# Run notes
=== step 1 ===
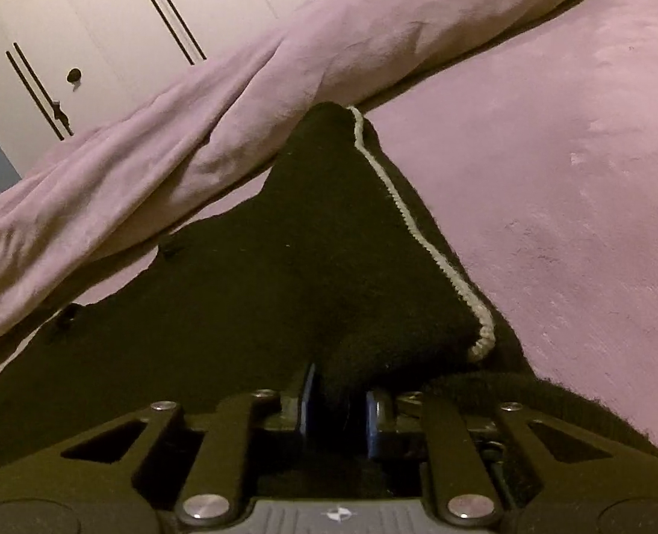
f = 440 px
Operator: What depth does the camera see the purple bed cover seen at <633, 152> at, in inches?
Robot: 6.8 inches
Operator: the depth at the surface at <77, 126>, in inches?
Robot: 76.3 inches
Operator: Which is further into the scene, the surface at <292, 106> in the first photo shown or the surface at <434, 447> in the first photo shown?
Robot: the surface at <292, 106> in the first photo shown
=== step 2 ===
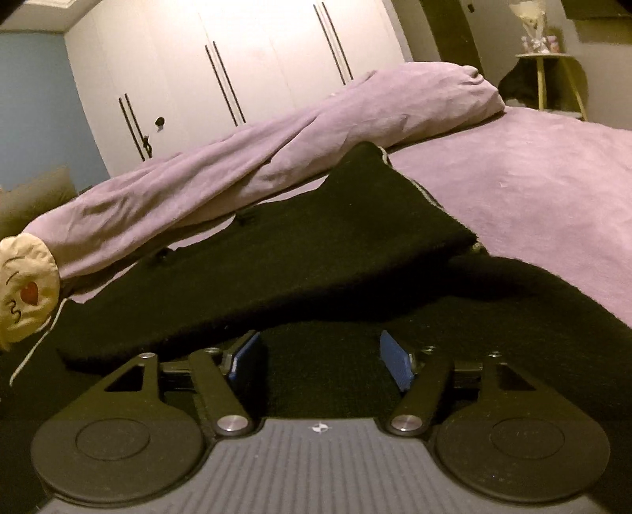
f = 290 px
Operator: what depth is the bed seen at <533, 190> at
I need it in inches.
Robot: 8.3 inches
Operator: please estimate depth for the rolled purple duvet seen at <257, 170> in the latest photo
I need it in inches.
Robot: 20.2 inches
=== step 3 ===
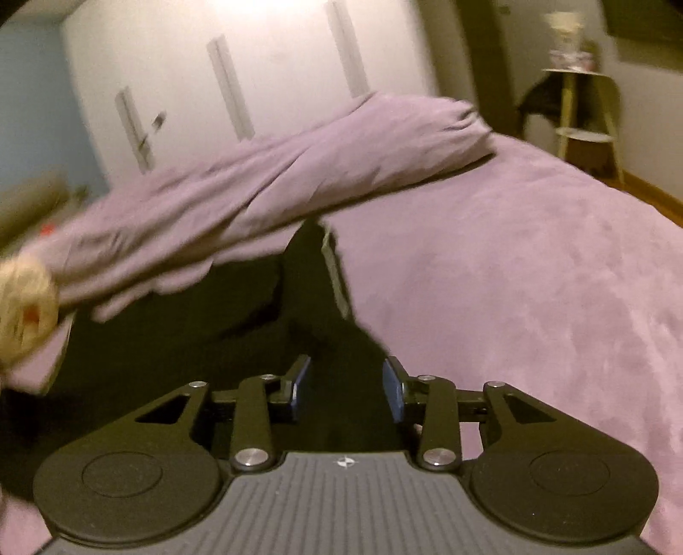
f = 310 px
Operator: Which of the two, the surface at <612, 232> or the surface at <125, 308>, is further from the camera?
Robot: the surface at <125, 308>
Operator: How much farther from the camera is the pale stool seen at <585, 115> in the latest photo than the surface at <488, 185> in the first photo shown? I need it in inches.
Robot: 48.0 inches
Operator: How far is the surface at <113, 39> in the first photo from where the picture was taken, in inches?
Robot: 69.0 inches
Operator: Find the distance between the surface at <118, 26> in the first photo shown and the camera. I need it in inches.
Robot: 67.8 inches
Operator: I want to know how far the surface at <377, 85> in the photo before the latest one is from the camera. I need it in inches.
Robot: 20.0 inches
